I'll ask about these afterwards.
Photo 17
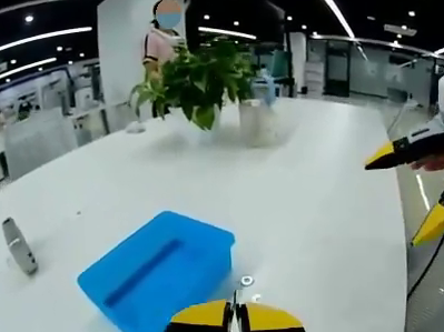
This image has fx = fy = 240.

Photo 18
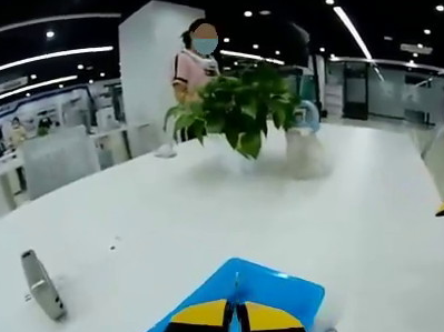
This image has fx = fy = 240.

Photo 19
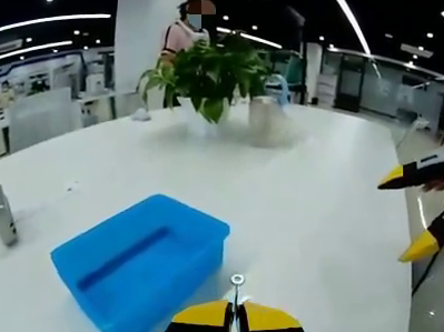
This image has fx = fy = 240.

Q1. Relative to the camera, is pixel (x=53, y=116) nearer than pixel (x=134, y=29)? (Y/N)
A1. Y

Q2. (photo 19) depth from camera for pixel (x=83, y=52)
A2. 383.2 cm

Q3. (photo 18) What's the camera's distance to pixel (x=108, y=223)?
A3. 48.3 cm

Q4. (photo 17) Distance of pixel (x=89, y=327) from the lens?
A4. 20.0 cm

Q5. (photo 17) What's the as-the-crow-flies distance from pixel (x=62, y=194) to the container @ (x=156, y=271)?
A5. 42.0 cm

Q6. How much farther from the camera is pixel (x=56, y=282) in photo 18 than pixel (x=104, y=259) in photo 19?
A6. 5.3 cm

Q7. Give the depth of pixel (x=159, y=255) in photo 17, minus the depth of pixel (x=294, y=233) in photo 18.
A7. -8.1 cm

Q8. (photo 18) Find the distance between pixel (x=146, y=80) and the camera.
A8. 335.0 cm

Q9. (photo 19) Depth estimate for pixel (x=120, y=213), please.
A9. 25.9 cm

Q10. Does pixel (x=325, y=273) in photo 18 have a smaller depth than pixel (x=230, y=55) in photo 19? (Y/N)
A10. Y

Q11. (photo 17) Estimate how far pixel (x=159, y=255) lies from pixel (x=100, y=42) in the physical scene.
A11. 426.0 cm

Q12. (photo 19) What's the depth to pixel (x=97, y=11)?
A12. 340.6 cm

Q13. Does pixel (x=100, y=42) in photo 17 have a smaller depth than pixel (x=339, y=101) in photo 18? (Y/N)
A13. Y

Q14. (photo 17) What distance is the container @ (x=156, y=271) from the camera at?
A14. 28.7 cm

